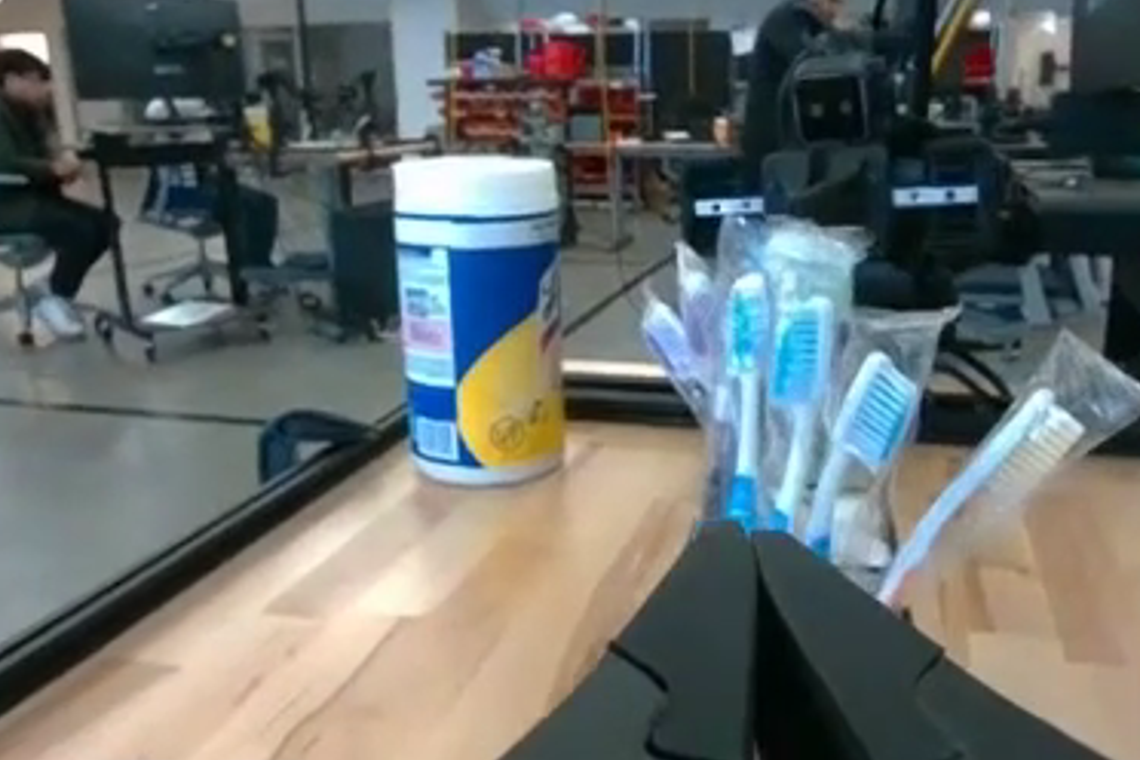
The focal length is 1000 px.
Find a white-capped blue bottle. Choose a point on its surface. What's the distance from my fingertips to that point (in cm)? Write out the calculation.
Where the fingertips would meet: pixel (747, 569), depth ~ 11.0 cm
White-capped blue bottle: pixel (473, 200), depth ~ 57.0 cm
Ahead = object depth - fingertip depth = 57.0 - 11.0 = 46.0 cm
Right of the fingertips ~ -11.5 cm
Down from the fingertips ~ -13.1 cm
Distance = sqrt(ahead**2 + right**2 + down**2) = sqrt(46.0**2 + (-11.5)**2 + (-13.1)**2) = 49.2 cm
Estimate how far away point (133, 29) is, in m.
3.847
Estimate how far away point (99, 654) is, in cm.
44.6
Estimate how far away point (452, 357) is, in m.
0.591
